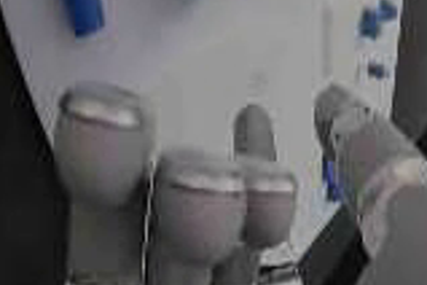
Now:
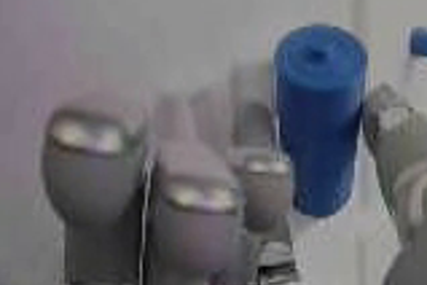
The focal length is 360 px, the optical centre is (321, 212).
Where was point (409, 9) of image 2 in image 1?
out of view
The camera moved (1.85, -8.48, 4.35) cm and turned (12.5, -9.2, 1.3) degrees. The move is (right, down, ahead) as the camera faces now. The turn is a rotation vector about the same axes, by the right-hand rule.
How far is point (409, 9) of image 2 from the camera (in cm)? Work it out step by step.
Same point in image 1: out of view, so can't triangulate
Estimated depth ~ 22.3 cm
